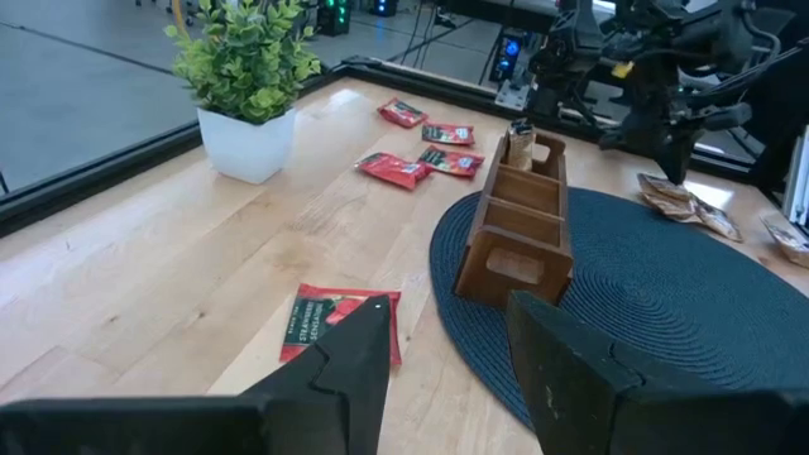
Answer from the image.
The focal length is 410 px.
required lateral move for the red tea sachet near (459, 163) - right
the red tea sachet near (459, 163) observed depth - 0.520 m
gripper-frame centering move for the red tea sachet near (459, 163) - right 0.054 m, down 0.041 m
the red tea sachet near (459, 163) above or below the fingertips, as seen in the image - above
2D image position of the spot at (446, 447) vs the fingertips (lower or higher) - lower
